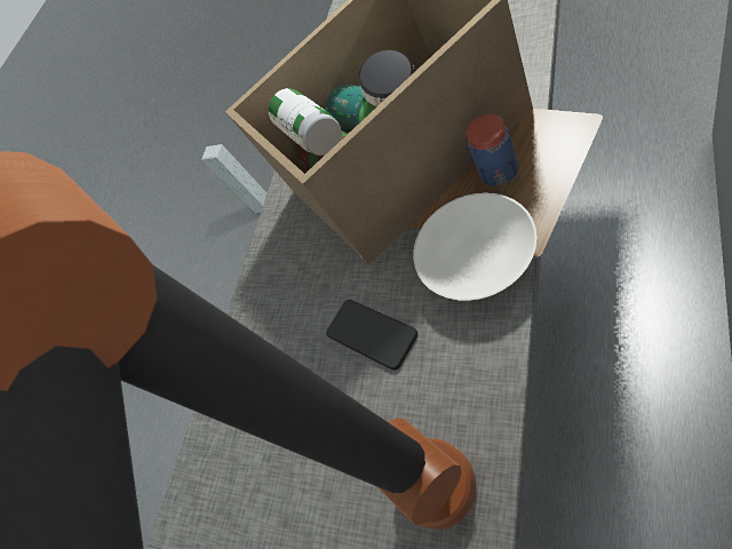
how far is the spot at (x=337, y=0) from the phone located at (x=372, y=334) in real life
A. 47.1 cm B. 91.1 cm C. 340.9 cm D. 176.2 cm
B
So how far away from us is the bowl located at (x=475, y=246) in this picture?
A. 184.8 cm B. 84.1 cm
B
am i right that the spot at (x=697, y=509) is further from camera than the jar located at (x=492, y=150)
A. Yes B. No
A
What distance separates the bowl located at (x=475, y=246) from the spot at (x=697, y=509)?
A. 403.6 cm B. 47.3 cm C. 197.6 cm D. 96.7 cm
D
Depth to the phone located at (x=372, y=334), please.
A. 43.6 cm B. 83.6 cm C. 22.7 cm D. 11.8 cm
B
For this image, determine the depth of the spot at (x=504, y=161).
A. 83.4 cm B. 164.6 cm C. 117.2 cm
A
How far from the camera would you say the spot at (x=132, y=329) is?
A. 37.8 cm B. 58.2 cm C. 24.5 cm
C
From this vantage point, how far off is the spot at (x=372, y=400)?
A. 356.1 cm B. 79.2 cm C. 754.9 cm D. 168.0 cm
B
